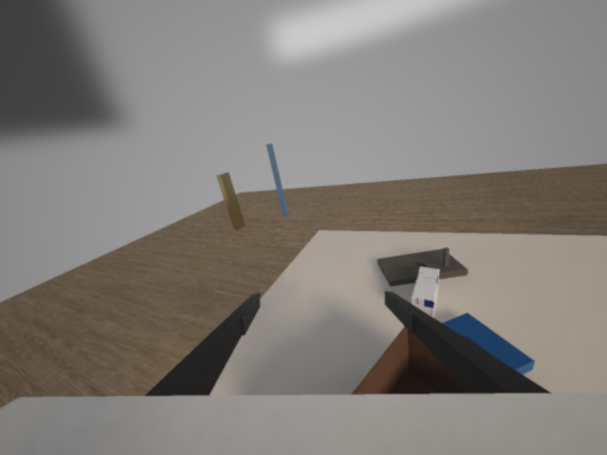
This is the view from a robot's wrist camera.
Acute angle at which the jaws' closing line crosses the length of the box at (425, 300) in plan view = 58 deg
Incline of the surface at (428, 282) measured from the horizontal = 0 deg
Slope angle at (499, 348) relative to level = 0 deg
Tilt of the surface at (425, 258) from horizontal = 1 deg
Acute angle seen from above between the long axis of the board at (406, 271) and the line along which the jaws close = 0 deg
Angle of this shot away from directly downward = 68 deg
